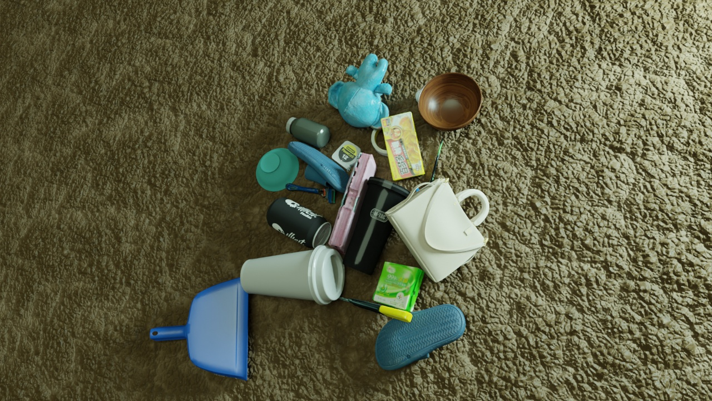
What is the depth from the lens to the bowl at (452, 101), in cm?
121.1
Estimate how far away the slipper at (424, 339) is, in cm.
107.3
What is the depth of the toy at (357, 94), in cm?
127.0
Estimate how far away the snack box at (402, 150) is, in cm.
121.1
